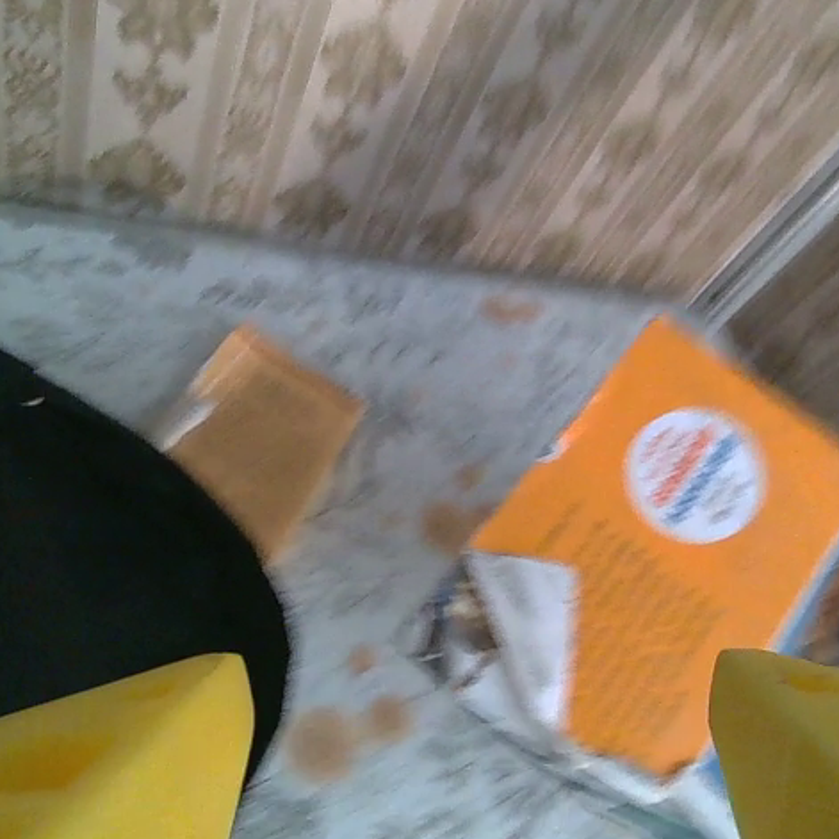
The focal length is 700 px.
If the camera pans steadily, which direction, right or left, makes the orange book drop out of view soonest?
left
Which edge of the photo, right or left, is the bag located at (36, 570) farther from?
right
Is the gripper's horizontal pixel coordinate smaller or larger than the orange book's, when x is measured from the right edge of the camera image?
larger
